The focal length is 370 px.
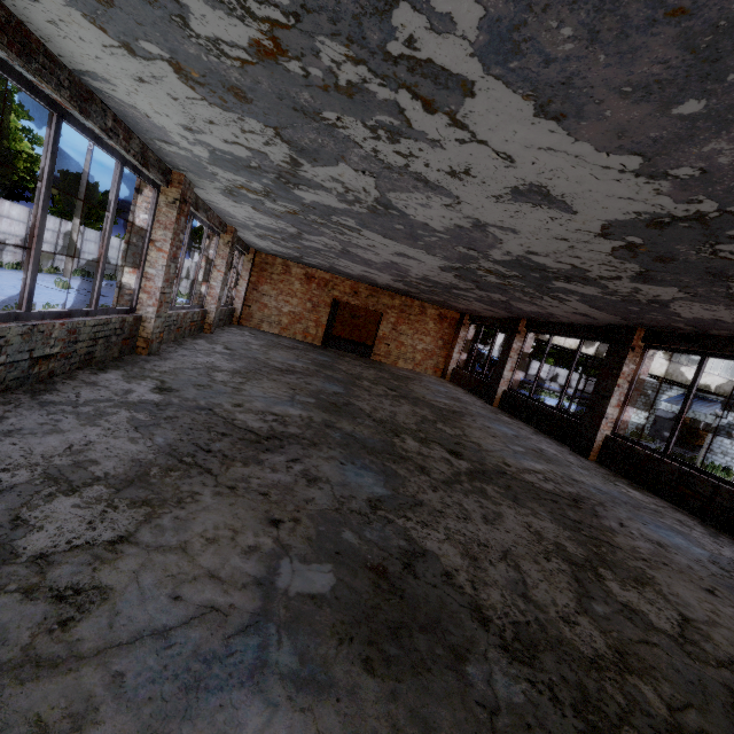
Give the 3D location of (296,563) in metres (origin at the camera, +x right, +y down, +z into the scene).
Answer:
(-0.48, 1.33, 2.49)

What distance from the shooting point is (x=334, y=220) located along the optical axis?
6438 mm

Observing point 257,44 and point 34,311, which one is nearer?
point 257,44

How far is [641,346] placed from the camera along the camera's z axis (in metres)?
8.26

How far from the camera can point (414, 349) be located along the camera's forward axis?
17.4m

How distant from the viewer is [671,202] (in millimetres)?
2807

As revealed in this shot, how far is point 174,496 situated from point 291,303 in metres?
13.9

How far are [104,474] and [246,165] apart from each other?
4026mm

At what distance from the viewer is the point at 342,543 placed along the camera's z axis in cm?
286

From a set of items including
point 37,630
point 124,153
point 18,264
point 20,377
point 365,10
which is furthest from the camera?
point 18,264

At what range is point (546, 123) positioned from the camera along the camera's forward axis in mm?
2316

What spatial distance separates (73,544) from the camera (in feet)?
7.00

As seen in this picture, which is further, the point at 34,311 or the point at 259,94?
the point at 34,311

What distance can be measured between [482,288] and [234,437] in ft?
22.9

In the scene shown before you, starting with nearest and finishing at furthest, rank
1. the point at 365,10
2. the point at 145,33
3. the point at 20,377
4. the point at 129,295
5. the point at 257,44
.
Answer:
the point at 365,10, the point at 257,44, the point at 145,33, the point at 20,377, the point at 129,295

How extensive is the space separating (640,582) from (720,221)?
10.9 ft

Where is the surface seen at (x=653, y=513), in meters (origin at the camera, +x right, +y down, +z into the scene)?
(4.61, 2.35, 5.91)

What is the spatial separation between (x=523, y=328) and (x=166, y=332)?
10.8 m

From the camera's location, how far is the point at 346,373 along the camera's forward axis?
434 inches

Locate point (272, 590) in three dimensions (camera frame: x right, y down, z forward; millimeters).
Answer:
(-571, 1345, 2213)

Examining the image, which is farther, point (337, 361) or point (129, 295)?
point (337, 361)

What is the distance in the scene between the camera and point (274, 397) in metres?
6.30

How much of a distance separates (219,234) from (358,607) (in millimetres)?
10556
